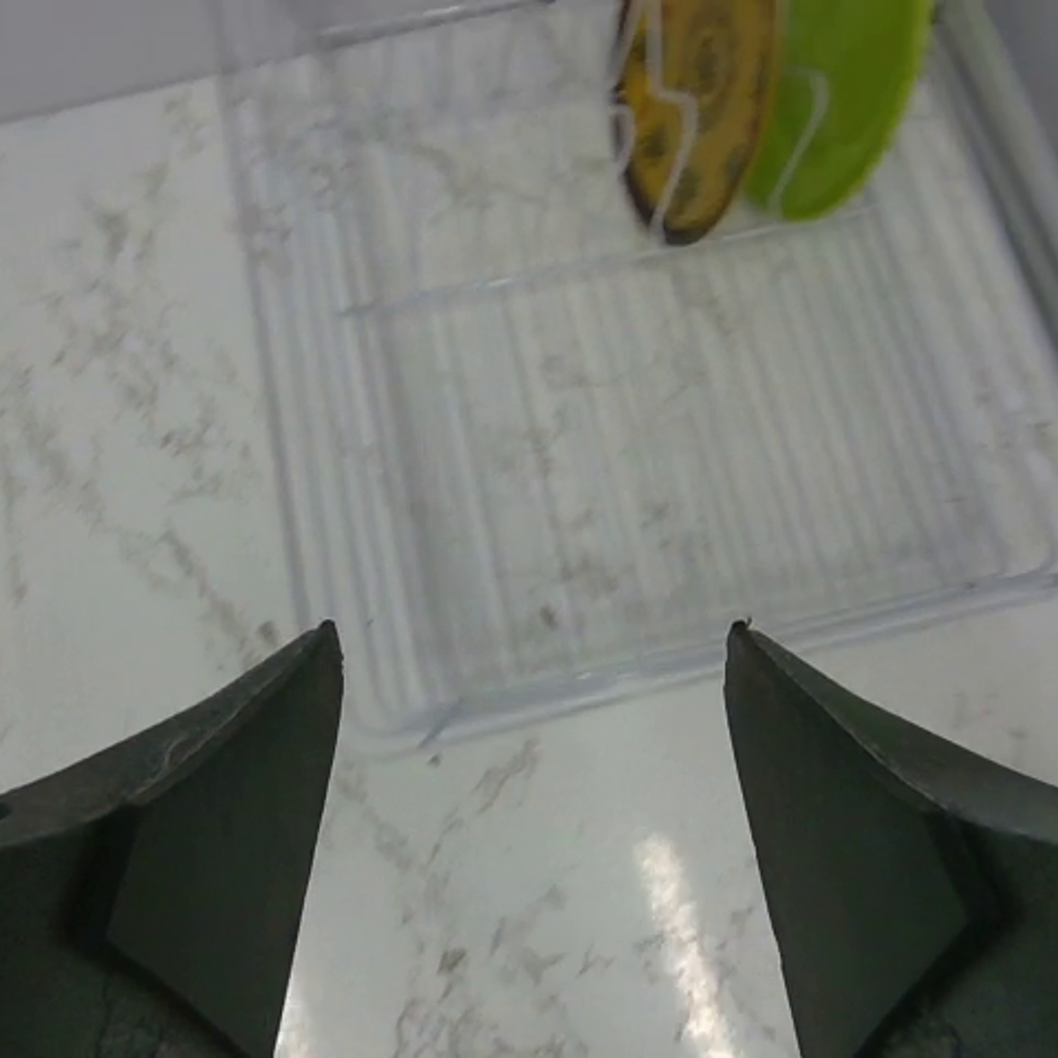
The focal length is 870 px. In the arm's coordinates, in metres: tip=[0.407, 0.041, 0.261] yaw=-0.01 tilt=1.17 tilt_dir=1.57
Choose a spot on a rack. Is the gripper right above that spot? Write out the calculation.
Rack: pixel (578, 446)
Going straight down, the gripper lands at: (545, 744)
Gap right in the picture ≈ 0.017 m
Gap up in the picture ≈ 0.140 m
Picture right, in the arm's axes = (cos(yaw), sin(yaw)) = (cos(-0.01), sin(-0.01)) = (1.000, -0.010)
Picture up, in the arm's axes = (-sin(yaw), cos(yaw)) = (0.010, 1.000)
Move = gap right × picture right + gap up × picture up = 0.017 × (1.000, -0.010) + 0.140 × (0.010, 1.000) = (0.018, 0.140) m
Target = tip + move = (0.407, 0.041) + (0.018, 0.140) = (0.425, 0.181) m
Distance to move = √(0.018² + 0.140²) = 0.141 m
Lined up (within 0.02 m)? 0.141 ≥ 0.02, so no
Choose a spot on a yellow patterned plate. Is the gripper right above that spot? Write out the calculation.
Yellow patterned plate: pixel (710, 54)
Going straight down, the gripper lands at: (545, 744)
Gap right in the picture ≈ 0.076 m
Gap up in the picture ≈ 0.288 m
Picture right, in the arm's axes = (cos(yaw), sin(yaw)) = (cos(-0.01), sin(-0.01)) = (1.000, -0.010)
Picture up, in the arm's axes = (-sin(yaw), cos(yaw)) = (0.010, 1.000)
Move = gap right × picture right + gap up × picture up = 0.076 × (1.000, -0.010) + 0.288 × (0.010, 1.000) = (0.079, 0.287) m
Target = tip + move = (0.407, 0.041) + (0.079, 0.287) = (0.486, 0.328) m
Distance to move = √(0.079² + 0.287²) = 0.298 m
Lined up (within 0.02 m)? 0.298 ≥ 0.02, so no
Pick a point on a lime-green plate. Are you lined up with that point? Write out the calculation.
Lime-green plate: pixel (851, 49)
Going straight down, the gripper lands at: (545, 744)
Gap right in the picture ≈ 0.131 m
Gap up in the picture ≈ 0.273 m
Picture right, in the arm's axes = (cos(yaw), sin(yaw)) = (cos(-0.01), sin(-0.01)) = (1.000, -0.010)
Picture up, in the arm's axes = (-sin(yaw), cos(yaw)) = (0.010, 1.000)
Move = gap right × picture right + gap up × picture up = 0.131 × (1.000, -0.010) + 0.273 × (0.010, 1.000) = (0.134, 0.272) m
Target = tip + move = (0.407, 0.041) + (0.134, 0.272) = (0.541, 0.313) m
Distance to move = √(0.134² + 0.272²) = 0.303 m
Lined up (within 0.02 m)? 0.303 ≥ 0.02, so no
